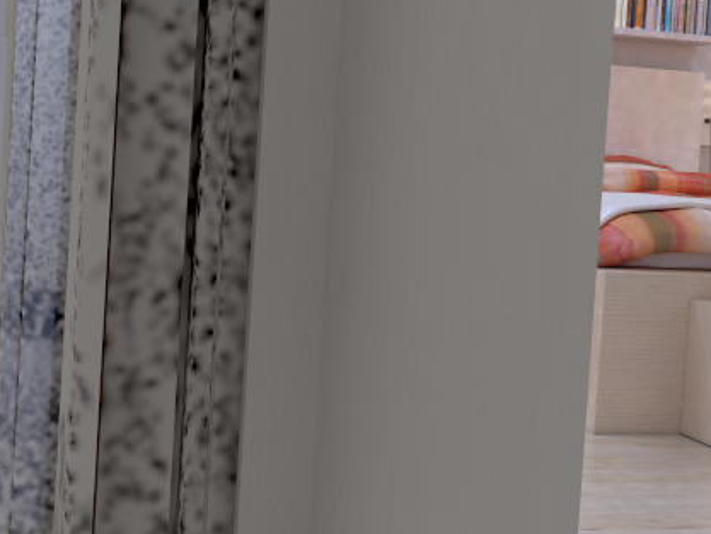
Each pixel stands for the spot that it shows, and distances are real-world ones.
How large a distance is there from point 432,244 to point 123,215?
293 millimetres

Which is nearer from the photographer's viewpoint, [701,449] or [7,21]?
[701,449]

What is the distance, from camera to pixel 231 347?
3.58 feet

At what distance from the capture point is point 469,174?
0.79 m

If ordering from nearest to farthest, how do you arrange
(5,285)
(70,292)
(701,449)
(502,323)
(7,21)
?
(502,323), (70,292), (5,285), (701,449), (7,21)

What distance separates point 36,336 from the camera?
1.94 meters

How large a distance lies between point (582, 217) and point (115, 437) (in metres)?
0.51

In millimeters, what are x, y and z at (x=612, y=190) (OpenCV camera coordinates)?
(916, -273, 5337)

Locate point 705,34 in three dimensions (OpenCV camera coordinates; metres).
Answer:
(1.50, -1.00, 6.40)

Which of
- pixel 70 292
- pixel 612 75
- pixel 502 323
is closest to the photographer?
pixel 502 323

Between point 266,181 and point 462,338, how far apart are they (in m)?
0.30

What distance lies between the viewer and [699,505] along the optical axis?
8.85ft

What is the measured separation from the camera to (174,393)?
108 cm

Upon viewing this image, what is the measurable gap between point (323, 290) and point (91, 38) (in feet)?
0.78

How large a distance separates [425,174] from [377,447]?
0.59 ft

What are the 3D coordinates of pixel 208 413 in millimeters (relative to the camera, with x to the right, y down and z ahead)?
(-105, 105, 1094)

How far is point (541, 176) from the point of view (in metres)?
0.70

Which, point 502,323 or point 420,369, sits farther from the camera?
point 420,369

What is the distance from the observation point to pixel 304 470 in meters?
1.08

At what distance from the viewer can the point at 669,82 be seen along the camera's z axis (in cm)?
648

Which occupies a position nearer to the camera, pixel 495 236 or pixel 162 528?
pixel 495 236

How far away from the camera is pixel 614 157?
6362 millimetres

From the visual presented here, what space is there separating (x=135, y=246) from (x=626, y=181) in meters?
4.45
